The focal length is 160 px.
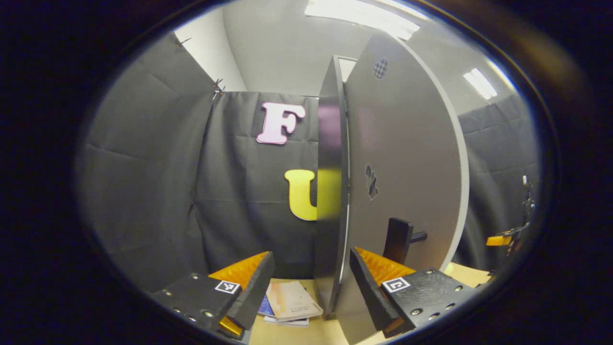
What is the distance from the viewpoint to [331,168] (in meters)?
0.41

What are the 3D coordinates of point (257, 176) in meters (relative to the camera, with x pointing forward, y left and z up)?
(0.800, 0.270, -0.005)

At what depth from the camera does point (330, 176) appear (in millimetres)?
423

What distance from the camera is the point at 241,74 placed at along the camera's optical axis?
1740 millimetres

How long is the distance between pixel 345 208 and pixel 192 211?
726mm

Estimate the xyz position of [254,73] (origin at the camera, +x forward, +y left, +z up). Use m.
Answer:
(1.800, 0.838, 1.825)

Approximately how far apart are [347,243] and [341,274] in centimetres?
10.8

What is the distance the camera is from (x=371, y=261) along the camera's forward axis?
0.333 feet

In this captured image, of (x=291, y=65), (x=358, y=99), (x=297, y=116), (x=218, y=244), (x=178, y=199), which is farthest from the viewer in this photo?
(x=291, y=65)

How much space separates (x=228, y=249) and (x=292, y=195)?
19.74 inches

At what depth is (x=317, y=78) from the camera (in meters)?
2.03

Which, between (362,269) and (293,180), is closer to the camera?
(362,269)

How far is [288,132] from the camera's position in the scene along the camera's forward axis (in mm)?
907

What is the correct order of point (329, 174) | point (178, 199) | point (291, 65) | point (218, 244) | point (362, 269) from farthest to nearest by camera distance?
point (291, 65) > point (218, 244) > point (178, 199) > point (329, 174) > point (362, 269)

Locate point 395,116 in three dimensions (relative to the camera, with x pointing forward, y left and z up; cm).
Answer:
(18.2, -13.1, 9.9)

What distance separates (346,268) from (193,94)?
1.13 meters

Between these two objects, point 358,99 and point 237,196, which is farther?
point 237,196

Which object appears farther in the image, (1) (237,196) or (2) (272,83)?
(2) (272,83)

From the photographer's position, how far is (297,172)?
0.86 m

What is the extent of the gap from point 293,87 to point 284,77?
0.32 metres

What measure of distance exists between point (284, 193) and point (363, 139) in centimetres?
62.0

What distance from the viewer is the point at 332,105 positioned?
397 mm

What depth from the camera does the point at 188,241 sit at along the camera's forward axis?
1.654 feet
